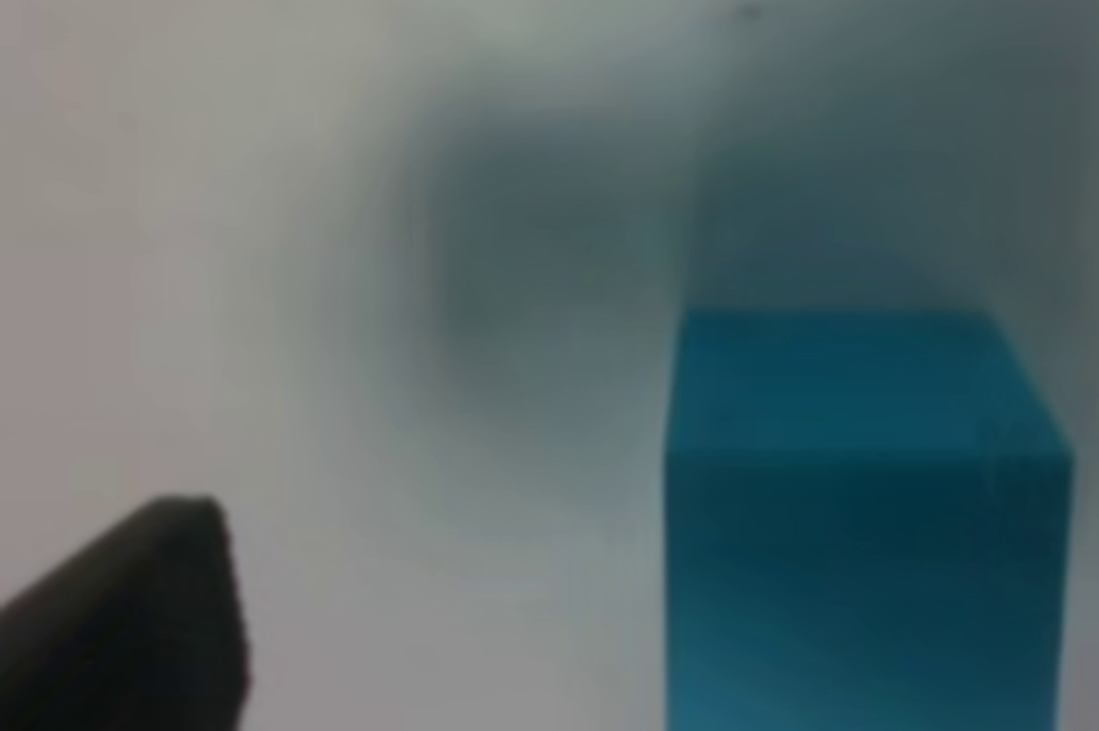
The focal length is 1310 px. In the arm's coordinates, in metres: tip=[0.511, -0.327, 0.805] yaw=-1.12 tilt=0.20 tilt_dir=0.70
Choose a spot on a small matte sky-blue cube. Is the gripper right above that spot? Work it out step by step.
Small matte sky-blue cube: pixel (863, 517)
Where the gripper would land: (719, 506)
Error right in the image ~ 0.014 m
Error up in the image ~ -0.001 m
Image right, in the arm's axes = (cos(yaw), sin(yaw)) = (cos(-1.12), sin(-1.12)) = (0.436, -0.900)
Image up, in the arm's axes = (-sin(yaw), cos(yaw)) = (0.900, 0.436)
Move = error right * image right + error up * image up = 0.014 * (0.436, -0.900) + (-0.001) * (0.900, 0.436) = (0.005, -0.013) m
Goal = tip + move = (0.511, -0.327) + (0.005, -0.013) = (0.516, -0.340) m
Length of the move = sqrt(0.005**2 + (-0.013)**2) = 0.014 m
Lined up (within 0.02 m)? 0.014 < 0.02, so yes
